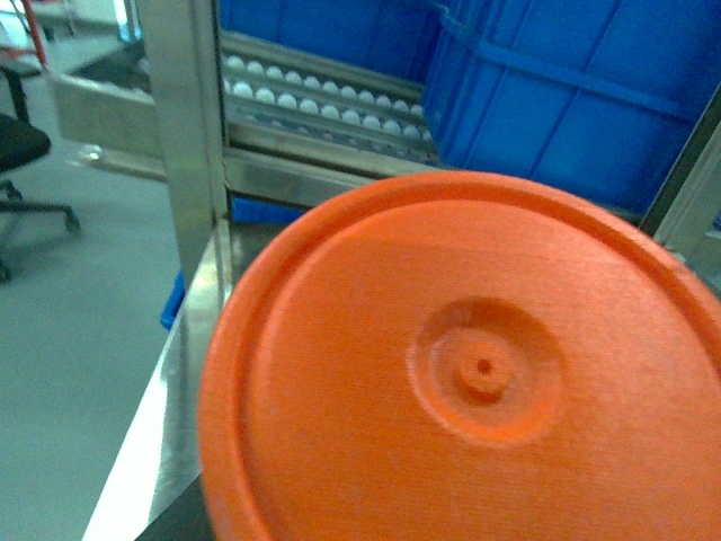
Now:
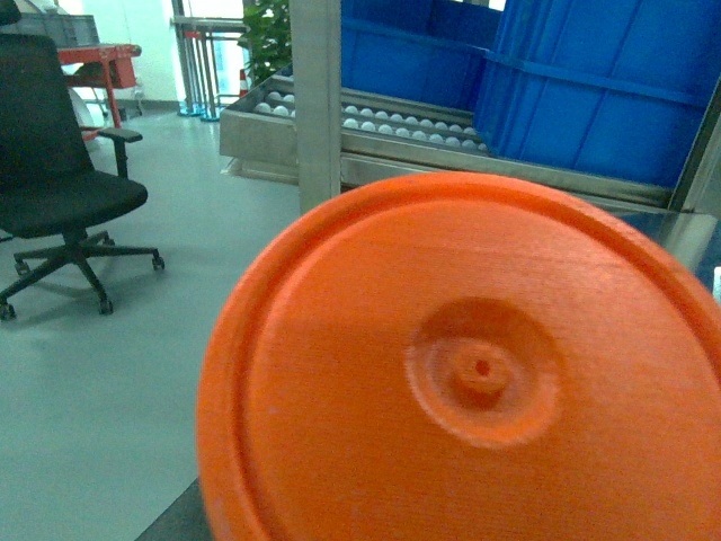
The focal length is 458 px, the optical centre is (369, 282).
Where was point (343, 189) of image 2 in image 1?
[230, 197]
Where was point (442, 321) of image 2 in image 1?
moved
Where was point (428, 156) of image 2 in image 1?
[345, 160]
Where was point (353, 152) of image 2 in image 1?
[246, 149]
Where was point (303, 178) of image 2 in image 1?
[173, 182]
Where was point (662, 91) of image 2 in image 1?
[645, 97]
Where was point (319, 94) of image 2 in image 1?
[185, 69]
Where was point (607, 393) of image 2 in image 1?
moved
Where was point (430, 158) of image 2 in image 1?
[349, 163]
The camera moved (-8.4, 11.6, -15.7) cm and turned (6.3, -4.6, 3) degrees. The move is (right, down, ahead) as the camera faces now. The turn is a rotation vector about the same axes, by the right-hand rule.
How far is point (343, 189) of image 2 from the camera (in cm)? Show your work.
In image 1: (230, 197)
Lens distortion: small
Without the rotation = (230, 197) rotated by (-6.3, 4.6, -3) degrees = (268, 256)
Shift in x = 268 - 343 = -75 px
Pixels from centre = 268 - 369 = -101 px
Depth = (focal length * move right - pixels from centre * move ahead) / shift = (458 * (-8.4) - (-101) * (-15.7)) / (-75) = (-3847.2 - 1585.7) / (-75) = -5432.9 / (-75) = 72.4 cm
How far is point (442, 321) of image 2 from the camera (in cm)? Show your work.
In image 1: it moved, so can't triangulate
Depth by eye: about 7.8 cm
